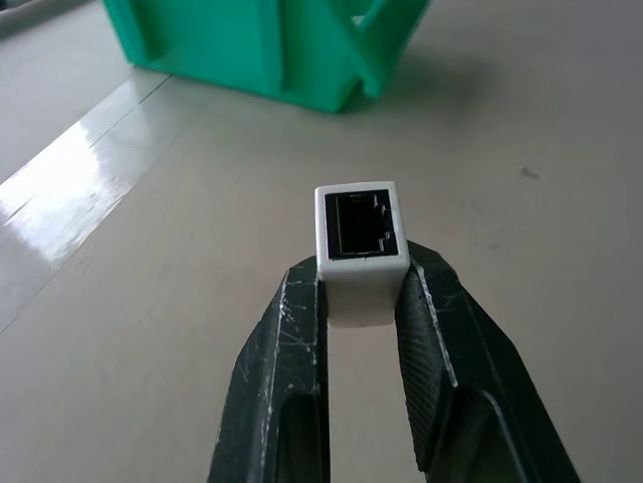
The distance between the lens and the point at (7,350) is 13.0 cm.
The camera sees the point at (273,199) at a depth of 17.7 cm.
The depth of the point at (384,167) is 19.1 cm.
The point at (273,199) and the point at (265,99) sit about 8.1 cm from each other.
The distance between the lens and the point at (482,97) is 23.2 cm.
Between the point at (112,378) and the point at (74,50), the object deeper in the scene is the point at (74,50).
